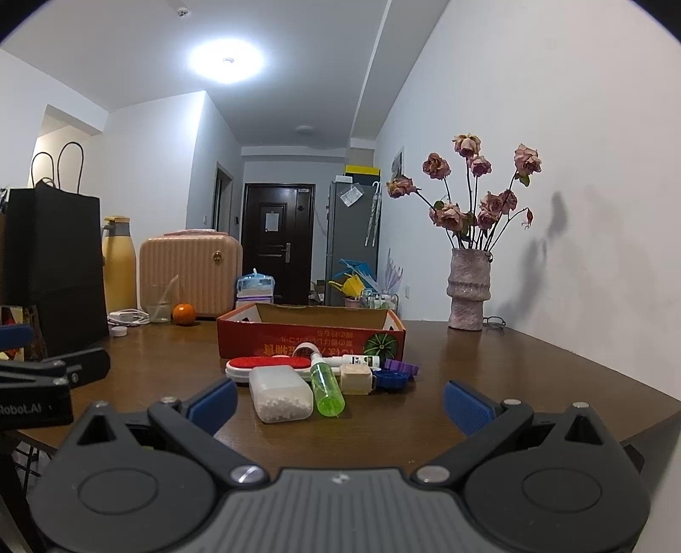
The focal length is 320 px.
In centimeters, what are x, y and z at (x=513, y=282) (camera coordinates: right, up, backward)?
(58.6, 8.6, -97.1)

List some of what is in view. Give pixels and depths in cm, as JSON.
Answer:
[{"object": "white case", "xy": [281, 393], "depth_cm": 34.4}]

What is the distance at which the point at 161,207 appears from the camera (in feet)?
8.95

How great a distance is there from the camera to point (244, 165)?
482.1 centimetres

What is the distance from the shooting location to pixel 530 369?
0.55 meters

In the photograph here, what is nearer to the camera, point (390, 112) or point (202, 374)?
point (202, 374)

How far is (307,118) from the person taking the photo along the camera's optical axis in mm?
3515

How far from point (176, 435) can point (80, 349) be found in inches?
25.37

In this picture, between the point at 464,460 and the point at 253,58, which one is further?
the point at 253,58

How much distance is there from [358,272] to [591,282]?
2509 mm

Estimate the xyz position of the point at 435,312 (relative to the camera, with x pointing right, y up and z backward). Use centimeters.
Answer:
(52.3, -2.9, -172.8)

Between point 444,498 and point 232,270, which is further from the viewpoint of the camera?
point 232,270

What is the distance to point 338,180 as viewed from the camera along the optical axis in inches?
132.18

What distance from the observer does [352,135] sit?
3766 millimetres

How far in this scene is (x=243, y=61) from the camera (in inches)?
83.94

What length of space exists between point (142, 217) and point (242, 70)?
178.9 centimetres

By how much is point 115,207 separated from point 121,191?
18.2 centimetres

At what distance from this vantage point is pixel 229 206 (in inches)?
170.37
